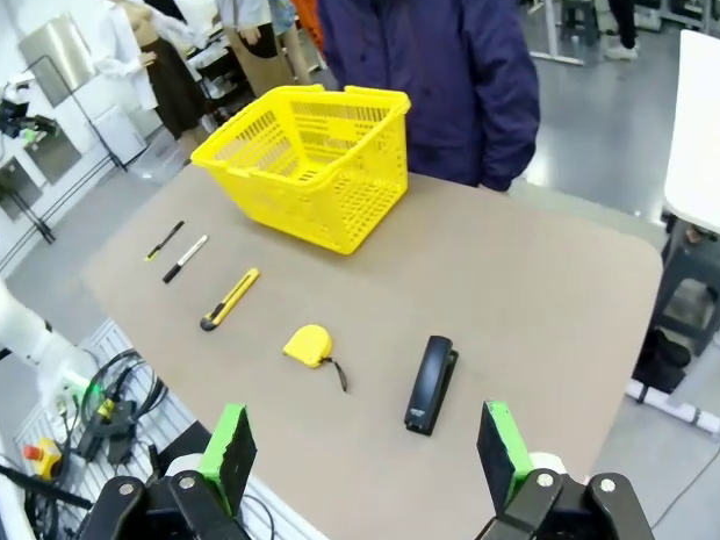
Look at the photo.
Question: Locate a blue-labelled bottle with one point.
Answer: I can't tell, because I don't see any blue-labelled bottle.

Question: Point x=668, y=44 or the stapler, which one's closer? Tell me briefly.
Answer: Measured from the camera, the closer of the stapler and point x=668, y=44 is the stapler.

